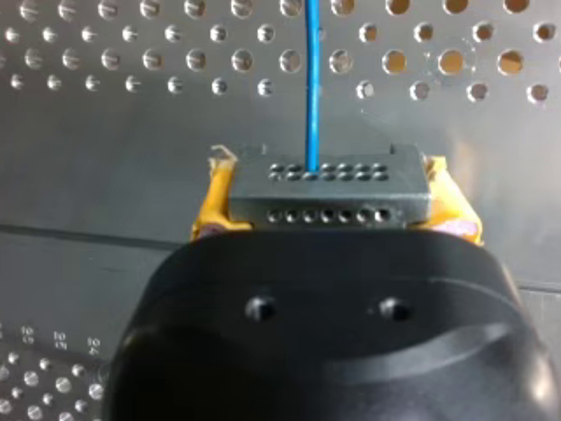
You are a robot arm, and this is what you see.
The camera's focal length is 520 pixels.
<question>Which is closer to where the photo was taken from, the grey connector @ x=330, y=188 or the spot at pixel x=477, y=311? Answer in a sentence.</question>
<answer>Depth-wise, of the grey connector @ x=330, y=188 and the spot at pixel x=477, y=311, the nearer is the spot at pixel x=477, y=311.</answer>
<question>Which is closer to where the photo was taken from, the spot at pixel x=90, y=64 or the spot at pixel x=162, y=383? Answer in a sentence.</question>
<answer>Depth-wise, of the spot at pixel x=90, y=64 and the spot at pixel x=162, y=383, the nearer is the spot at pixel x=162, y=383.</answer>
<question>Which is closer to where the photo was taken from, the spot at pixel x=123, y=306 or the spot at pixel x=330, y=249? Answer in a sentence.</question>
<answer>Depth-wise, of the spot at pixel x=123, y=306 and the spot at pixel x=330, y=249, the nearer is the spot at pixel x=330, y=249.</answer>
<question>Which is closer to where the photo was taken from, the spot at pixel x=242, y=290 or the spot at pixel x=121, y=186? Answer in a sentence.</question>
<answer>Depth-wise, of the spot at pixel x=242, y=290 and the spot at pixel x=121, y=186, the nearer is the spot at pixel x=242, y=290.</answer>
